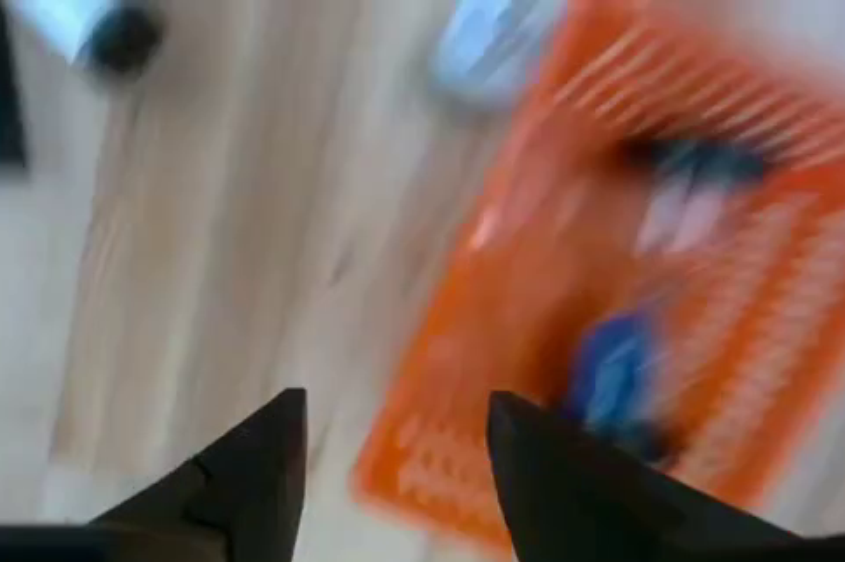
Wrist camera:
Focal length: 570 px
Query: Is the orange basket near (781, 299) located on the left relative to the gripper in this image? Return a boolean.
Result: false
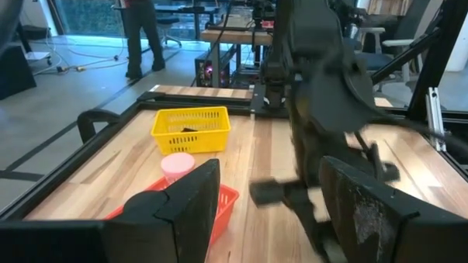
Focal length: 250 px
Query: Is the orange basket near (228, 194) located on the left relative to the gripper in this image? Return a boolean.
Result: true
